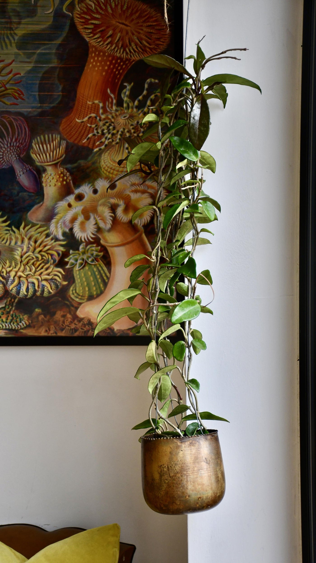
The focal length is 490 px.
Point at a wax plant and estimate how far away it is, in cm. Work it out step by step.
Position in the image: (173, 241)
Endpoints: (162, 433), (199, 41)
Apparent span = √((199 - 162)² + (433 - 41)²) = 394 px
Physical span ≈ 84.5 cm
Depth = focal length × physical span / apparent span = 490 × 84.5 / 394 = 105.1 cm
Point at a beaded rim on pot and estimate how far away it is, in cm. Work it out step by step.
Position in the image: (171, 437)
Endpoints: (139, 438), (217, 433)
Apparent span = √((217 - 139)² + (438 - 433)²) = 78 px
Physical span ≈ 15.6 cm
Depth = focal length × physical span / apparent span = 490 × 15.6 / 78 = 98.0 cm
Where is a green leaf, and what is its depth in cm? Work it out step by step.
Position in the image: (229, 81)
Endpoints: (203, 80), (259, 86)
Apparent span = √((259 - 203)² + (86 - 80)²) = 56 px
Physical span ≈ 12.1 cm
Depth = focal length × physical span / apparent span = 490 × 12.1 / 56 = 105.9 cm
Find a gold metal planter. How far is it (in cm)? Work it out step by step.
Position in the image: (182, 473)
Endpoints: (142, 474), (223, 472)
Apparent span = √((223 - 142)² + (474 - 472)²) = 81 px
Physical span ≈ 15.3 cm
Depth = focal length × physical span / apparent span = 490 × 15.3 / 81 = 92.6 cm
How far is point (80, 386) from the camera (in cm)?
154.9
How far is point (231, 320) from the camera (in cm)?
116.3
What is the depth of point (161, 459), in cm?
92.8
